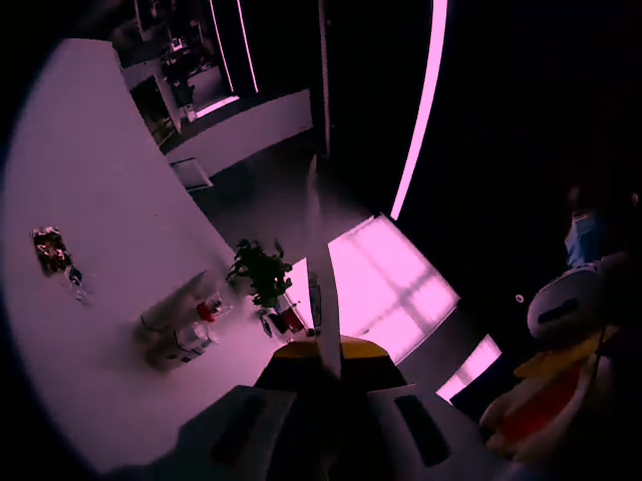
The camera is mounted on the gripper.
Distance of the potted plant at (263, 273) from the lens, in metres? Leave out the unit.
1.02
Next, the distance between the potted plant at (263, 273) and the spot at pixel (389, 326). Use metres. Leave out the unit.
1.96
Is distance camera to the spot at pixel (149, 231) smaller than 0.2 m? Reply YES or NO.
NO
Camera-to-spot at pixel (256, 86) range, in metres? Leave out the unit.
3.95
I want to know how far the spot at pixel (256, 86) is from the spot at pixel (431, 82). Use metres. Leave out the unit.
4.50
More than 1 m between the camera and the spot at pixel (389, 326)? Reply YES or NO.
YES
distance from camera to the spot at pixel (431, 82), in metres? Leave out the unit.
1.15
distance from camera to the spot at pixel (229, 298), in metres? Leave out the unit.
0.85
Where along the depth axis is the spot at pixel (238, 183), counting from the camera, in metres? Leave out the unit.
3.36
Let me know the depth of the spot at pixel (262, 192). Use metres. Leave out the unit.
3.27
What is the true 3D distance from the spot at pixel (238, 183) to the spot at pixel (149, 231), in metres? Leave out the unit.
3.26
